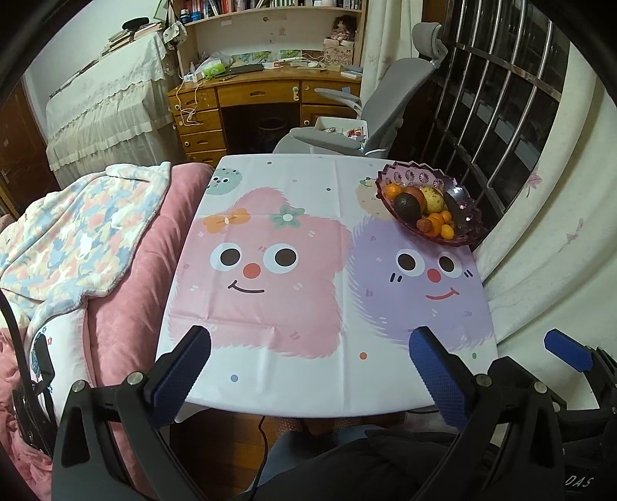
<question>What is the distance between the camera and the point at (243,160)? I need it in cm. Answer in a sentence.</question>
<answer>The distance from the camera to the point at (243,160) is 63.9cm.</answer>
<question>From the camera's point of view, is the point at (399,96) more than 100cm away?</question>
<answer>No</answer>
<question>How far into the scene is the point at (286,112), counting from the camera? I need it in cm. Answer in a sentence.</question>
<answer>The image puts the point at (286,112) at a depth of 154.3cm.</answer>
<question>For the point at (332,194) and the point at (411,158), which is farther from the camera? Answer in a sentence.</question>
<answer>From the camera's viewpoint, the farther of the point at (332,194) and the point at (411,158) is the point at (411,158).</answer>
